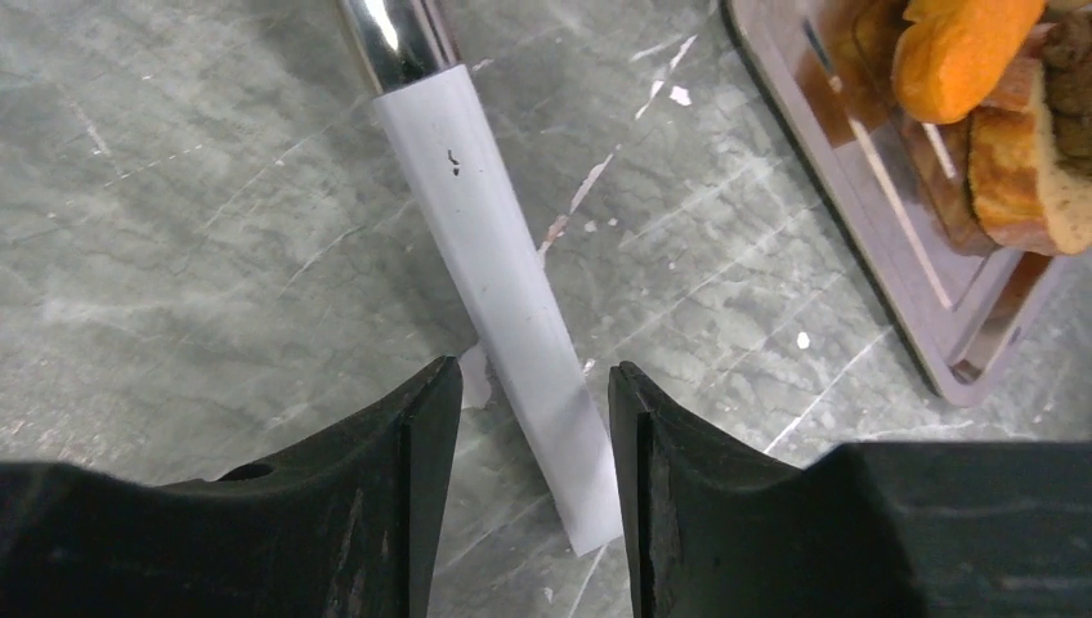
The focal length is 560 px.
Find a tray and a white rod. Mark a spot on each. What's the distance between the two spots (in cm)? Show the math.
Tray: pixel (965, 289), depth ≈ 28.6 cm
White rod: pixel (430, 112), depth ≈ 12.4 cm
Gap across the image ≈ 24.2 cm
Depth gap = 28.6 - 12.4 = 16.2 cm
Distance = √(gap across the image² + depth gap²) = √(24.2² + 16.2²) = 29.1 cm
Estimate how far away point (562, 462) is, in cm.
16.4
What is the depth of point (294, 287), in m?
0.143
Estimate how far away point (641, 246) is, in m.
0.192
